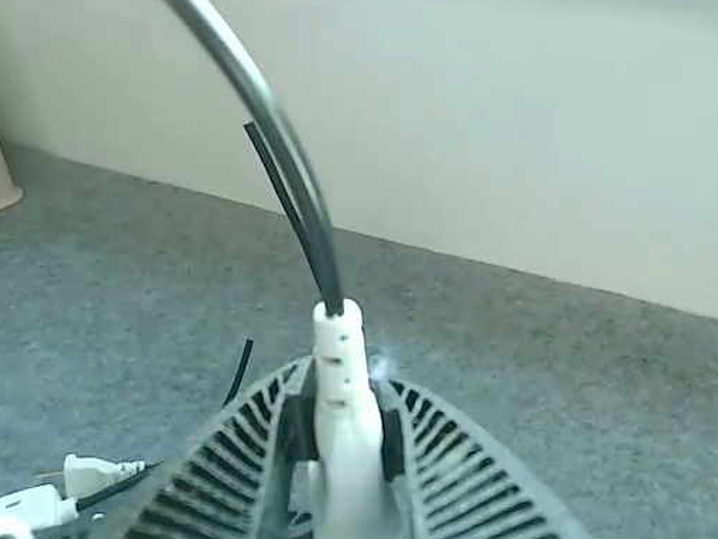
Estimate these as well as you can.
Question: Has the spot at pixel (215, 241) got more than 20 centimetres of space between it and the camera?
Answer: yes

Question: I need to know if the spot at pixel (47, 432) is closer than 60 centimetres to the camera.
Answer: yes

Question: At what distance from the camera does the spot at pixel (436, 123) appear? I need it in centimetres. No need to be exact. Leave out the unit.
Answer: 47

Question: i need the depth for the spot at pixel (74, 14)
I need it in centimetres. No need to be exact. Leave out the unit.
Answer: 58

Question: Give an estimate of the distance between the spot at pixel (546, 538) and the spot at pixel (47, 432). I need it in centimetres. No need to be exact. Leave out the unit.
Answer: 38

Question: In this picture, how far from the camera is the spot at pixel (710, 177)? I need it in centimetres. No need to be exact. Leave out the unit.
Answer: 40

